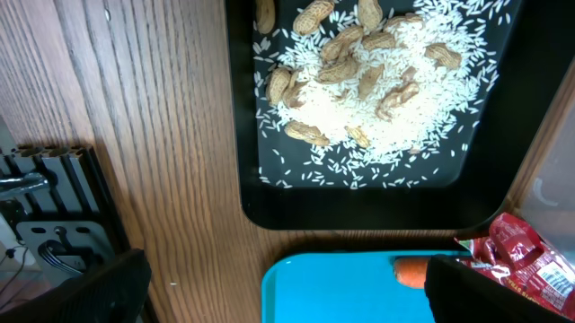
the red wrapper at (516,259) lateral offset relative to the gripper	Right 183 mm
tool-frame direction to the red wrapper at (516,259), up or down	Down
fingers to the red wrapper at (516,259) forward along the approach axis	103 mm
